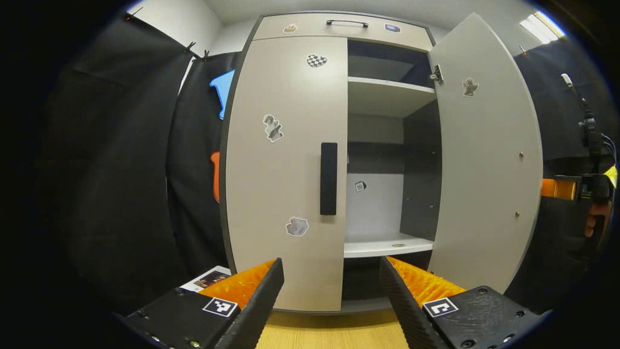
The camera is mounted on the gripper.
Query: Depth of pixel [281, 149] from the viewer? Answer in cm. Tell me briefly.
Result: The image puts pixel [281, 149] at a depth of 36.0 cm.
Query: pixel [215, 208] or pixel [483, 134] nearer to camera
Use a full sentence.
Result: For pixel [215, 208] versus pixel [483, 134], closer to the camera is pixel [483, 134].
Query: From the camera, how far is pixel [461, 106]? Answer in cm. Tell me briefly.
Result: By my estimate, pixel [461, 106] is 27.4 cm from the camera.
